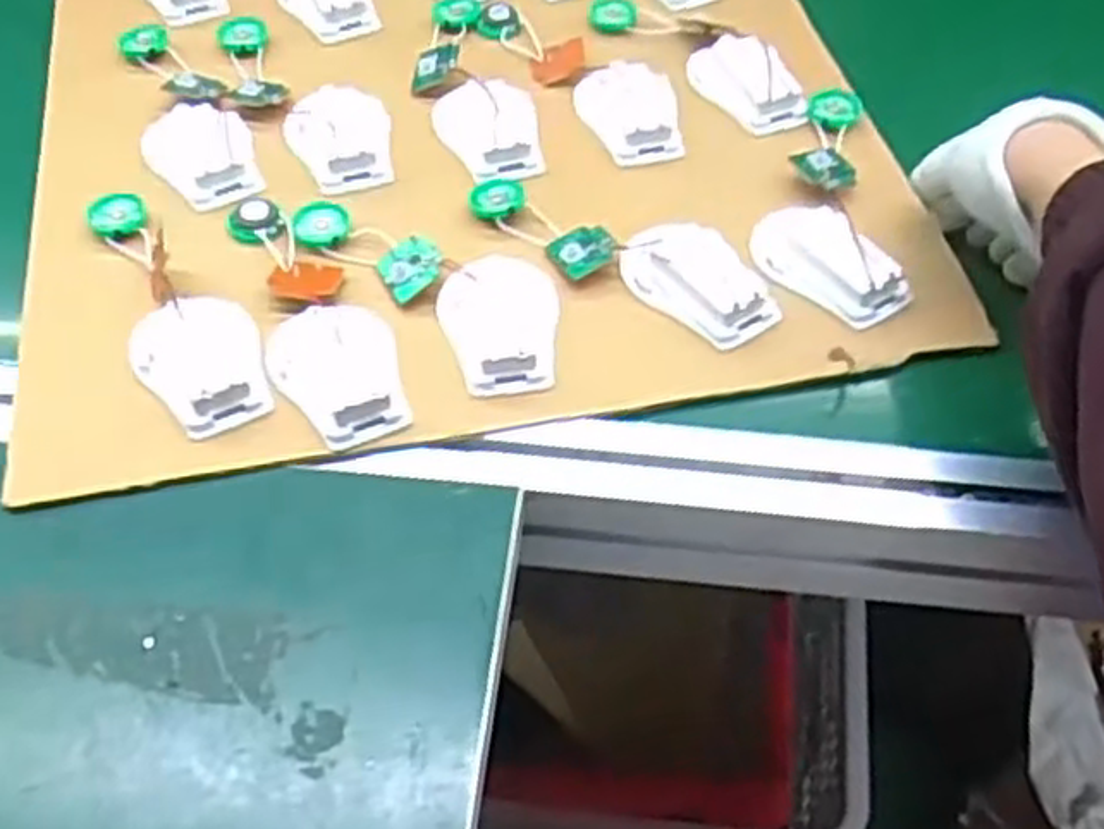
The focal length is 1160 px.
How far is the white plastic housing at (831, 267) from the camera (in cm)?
54.9
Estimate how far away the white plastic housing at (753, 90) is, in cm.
63.4
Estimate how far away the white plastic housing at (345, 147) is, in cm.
59.5
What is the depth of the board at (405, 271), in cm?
54.7
